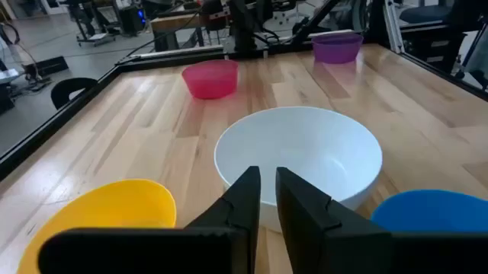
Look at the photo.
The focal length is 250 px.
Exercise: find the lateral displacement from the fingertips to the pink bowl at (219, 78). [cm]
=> Left 6.6 centimetres
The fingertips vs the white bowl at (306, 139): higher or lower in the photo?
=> Lower
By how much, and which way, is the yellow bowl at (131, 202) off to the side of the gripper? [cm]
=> Left 13.3 centimetres
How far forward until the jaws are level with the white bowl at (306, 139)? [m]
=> 0.207 metres
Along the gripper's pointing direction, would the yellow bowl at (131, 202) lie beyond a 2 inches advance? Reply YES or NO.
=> YES
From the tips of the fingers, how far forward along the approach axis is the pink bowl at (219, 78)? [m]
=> 0.411 metres
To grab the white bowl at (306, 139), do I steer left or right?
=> Right
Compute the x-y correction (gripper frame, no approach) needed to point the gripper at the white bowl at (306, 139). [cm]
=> Right 6.7 centimetres, then down 5.5 centimetres
